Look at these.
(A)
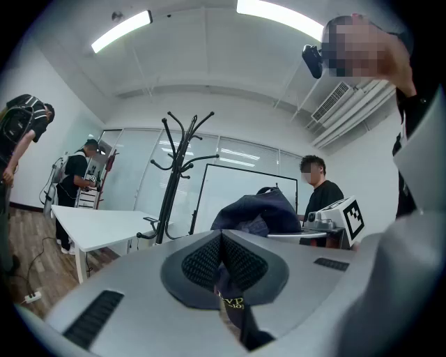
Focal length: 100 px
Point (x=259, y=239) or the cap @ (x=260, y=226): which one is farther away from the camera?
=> The cap @ (x=260, y=226) is more distant.
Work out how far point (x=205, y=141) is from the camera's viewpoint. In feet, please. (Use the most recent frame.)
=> It's 5.6 ft away.
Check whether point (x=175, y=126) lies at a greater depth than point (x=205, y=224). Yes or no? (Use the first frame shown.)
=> Yes.
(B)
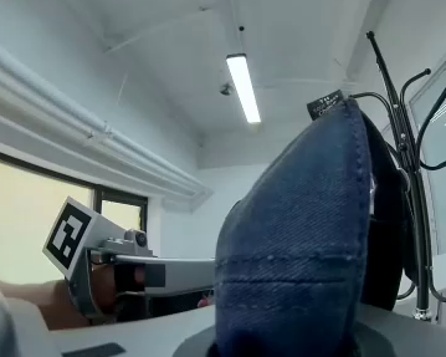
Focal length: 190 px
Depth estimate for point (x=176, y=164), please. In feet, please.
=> Somewhere near 11.3 ft.
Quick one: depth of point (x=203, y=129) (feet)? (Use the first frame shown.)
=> Approximately 5.7 ft.
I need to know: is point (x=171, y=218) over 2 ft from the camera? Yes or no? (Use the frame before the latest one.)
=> Yes.
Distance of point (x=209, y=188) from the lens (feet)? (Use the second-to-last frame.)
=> Estimated at 3.9 ft.
